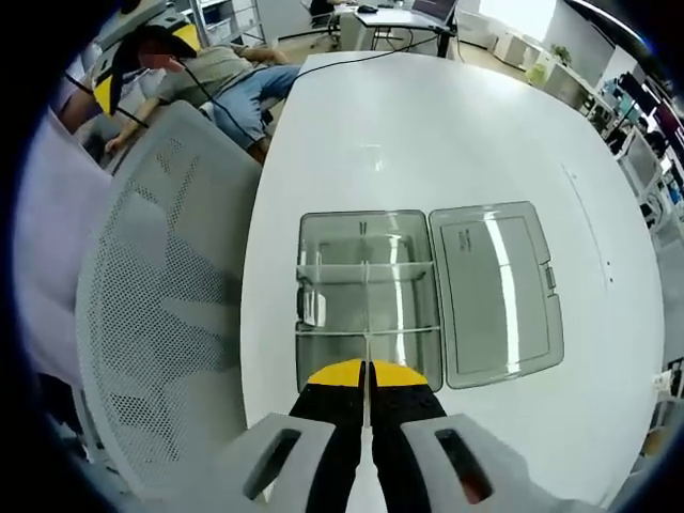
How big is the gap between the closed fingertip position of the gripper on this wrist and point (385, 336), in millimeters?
86

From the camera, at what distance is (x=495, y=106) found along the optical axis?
0.361 m

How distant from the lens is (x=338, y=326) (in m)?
0.215

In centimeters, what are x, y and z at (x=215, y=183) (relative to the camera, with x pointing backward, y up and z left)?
(-23.8, 10.1, 18.8)

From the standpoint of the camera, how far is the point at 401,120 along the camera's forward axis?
319 mm

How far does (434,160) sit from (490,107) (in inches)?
11.26

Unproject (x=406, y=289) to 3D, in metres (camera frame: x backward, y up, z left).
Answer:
(-0.226, -0.029, -0.049)

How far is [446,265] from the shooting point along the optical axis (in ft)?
0.650

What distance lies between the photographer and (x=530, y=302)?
161 millimetres

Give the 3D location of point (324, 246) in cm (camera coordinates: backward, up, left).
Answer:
(-24.2, 1.6, 3.7)

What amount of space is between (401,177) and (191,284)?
291mm

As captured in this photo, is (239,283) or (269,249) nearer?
(269,249)

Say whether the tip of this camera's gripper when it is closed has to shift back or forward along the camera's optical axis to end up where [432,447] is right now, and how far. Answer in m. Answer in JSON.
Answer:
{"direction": "back", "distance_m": 0.083}

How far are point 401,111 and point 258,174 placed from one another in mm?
264

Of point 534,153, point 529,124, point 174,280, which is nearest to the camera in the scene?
point 174,280

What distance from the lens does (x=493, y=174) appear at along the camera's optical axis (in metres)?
0.282

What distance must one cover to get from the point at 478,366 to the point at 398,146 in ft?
0.964

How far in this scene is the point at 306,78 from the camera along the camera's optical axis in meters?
0.385

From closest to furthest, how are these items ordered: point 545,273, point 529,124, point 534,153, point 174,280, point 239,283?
point 545,273 < point 174,280 < point 239,283 < point 534,153 < point 529,124

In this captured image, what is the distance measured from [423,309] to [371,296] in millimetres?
54

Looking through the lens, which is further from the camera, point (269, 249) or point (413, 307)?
point (269, 249)

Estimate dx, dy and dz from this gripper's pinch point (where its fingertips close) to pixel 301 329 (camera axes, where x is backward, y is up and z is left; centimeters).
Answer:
(-5.3, -0.3, 6.0)

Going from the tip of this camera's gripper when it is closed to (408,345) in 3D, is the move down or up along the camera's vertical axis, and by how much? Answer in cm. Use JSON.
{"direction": "down", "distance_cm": 2.8}

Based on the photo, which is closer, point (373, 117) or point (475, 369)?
point (475, 369)

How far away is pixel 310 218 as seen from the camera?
204 millimetres

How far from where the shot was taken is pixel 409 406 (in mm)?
68

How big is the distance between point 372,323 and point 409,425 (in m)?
0.160
